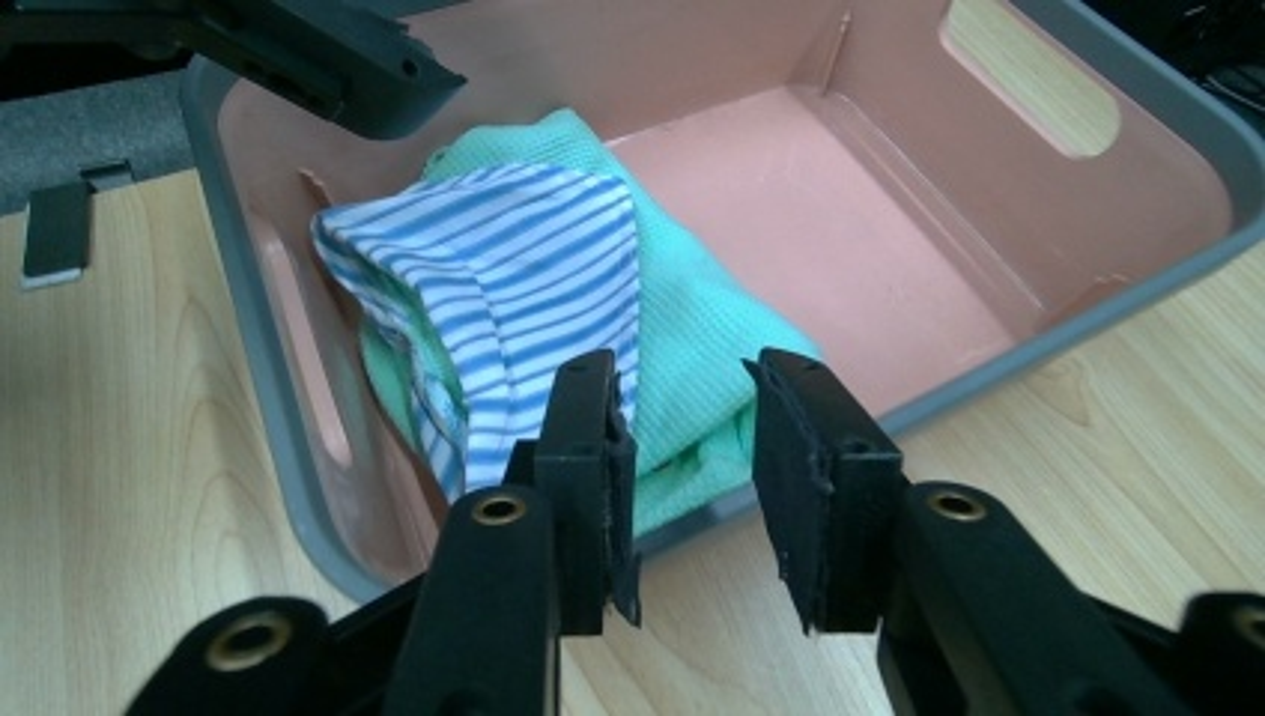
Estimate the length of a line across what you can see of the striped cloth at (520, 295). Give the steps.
Real span ≈ 9.3 cm
Edge pixels: (390, 356), (634, 244)
Apparent span = √((634 - 390)² + (356 - 244)²) = 268 px
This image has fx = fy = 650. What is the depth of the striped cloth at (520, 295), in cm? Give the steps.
Distance from the camera = focal length · real span / apparent span = 650 · 9.3 / 268 = 22.6 cm
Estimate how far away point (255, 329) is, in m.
0.14
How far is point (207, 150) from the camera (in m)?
0.17
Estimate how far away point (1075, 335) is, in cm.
15.0
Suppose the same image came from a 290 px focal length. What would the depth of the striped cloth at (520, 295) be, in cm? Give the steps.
Distance from the camera = focal length · real span / apparent span = 290 · 9.3 / 268 = 10.1 cm
